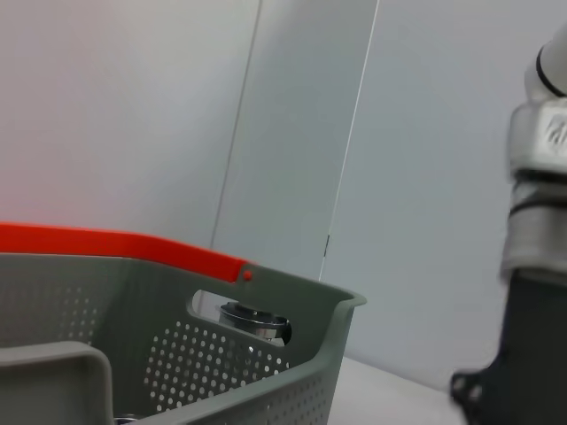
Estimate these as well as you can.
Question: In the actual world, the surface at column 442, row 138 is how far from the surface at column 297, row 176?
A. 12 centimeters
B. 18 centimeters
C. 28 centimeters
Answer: C

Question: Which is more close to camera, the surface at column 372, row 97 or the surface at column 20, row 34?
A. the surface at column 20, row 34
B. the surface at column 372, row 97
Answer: A

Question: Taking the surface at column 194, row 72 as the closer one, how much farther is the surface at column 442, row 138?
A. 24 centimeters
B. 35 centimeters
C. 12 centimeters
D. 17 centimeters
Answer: B

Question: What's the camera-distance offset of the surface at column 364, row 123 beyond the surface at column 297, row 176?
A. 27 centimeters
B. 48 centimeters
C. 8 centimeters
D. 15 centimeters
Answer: D

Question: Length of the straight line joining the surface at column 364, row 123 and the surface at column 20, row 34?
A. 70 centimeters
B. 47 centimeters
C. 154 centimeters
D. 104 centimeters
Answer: A

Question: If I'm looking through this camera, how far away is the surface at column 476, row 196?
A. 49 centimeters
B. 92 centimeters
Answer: B

